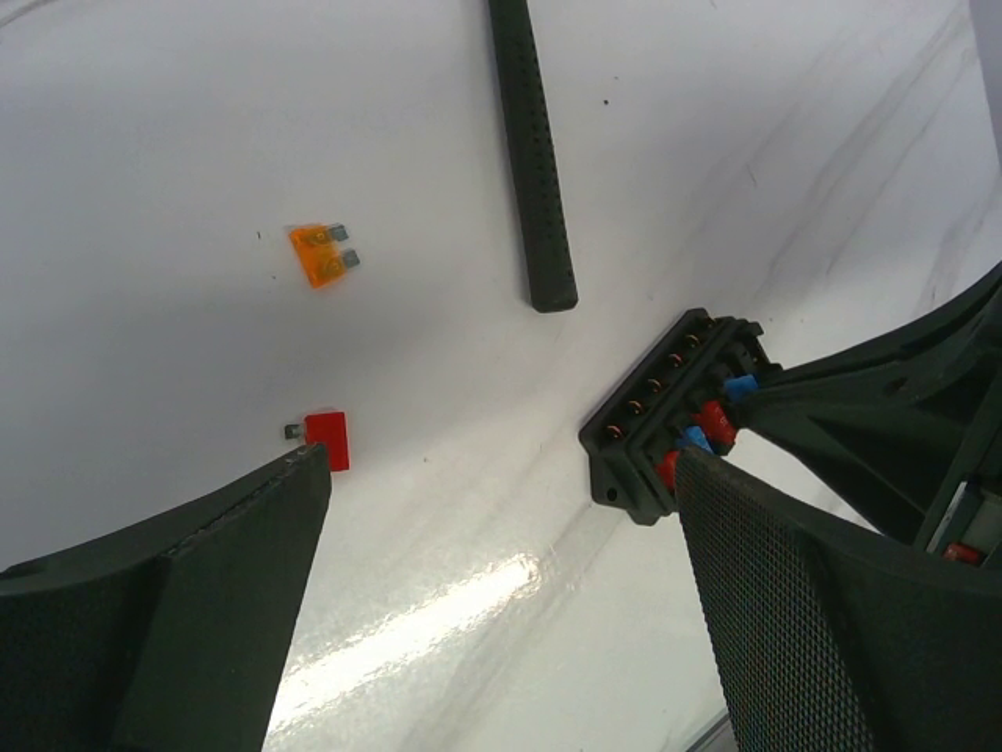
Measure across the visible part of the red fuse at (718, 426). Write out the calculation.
Real size ≈ 1.9 cm
Opposite edges: (703, 406), (732, 444)
Apparent size = √((732 − 703)² + (444 − 406)²) = 48 px
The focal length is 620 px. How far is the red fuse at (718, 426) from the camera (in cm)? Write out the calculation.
Depth = focal length × real size / apparent size = 620 × 1.9 / 48 = 24.5 cm
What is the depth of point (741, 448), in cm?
30.9
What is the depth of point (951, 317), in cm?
18.1
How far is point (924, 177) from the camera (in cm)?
44.1
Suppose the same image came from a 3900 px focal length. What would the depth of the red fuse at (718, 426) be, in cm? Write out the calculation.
Depth = focal length × real size / apparent size = 3900 × 1.9 / 48 = 154.4 cm
